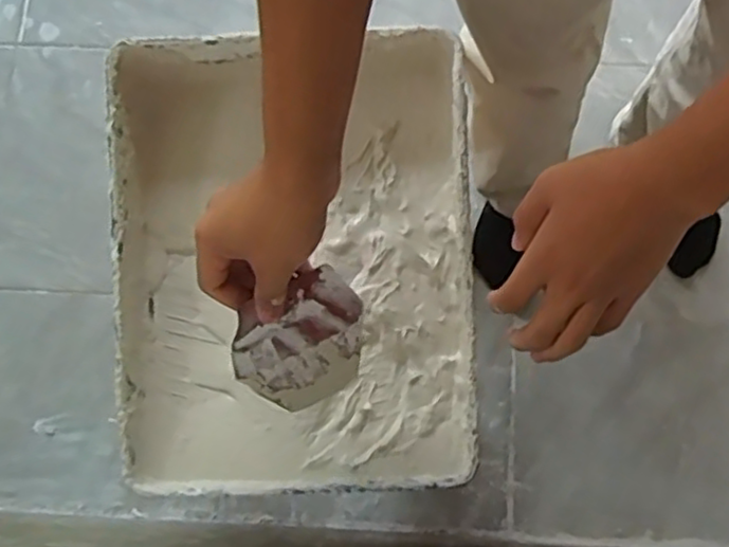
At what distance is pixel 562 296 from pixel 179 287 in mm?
318

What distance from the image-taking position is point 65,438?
1007mm

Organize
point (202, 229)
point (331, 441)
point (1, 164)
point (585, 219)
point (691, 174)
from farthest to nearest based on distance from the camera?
point (1, 164) → point (331, 441) → point (202, 229) → point (585, 219) → point (691, 174)

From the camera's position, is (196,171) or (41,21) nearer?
(196,171)

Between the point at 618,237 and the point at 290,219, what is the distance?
187mm

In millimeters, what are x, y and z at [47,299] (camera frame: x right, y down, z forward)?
(-453, 38, 1046)

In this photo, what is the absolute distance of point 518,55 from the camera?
2.271 ft

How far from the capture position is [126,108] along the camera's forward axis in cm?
57.3

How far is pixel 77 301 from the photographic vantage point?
1.042m

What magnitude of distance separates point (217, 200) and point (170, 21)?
0.777m

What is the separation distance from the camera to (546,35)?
0.673 meters

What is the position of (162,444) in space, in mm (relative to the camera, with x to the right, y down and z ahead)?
(-160, 136, 574)

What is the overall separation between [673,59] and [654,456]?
0.517 m

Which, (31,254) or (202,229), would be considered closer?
(202,229)

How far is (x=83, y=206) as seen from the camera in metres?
1.085

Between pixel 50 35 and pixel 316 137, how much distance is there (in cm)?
89.9

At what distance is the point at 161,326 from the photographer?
598mm

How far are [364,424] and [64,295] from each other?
0.646 metres

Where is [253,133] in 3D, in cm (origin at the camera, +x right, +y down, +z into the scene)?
(-9.7, -12.2, 63.5)

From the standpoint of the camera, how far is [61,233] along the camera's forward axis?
107.2 cm

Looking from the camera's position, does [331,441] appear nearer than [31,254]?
Yes

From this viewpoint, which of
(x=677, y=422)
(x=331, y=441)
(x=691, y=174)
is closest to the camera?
(x=691, y=174)

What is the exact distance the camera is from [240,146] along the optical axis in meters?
0.630
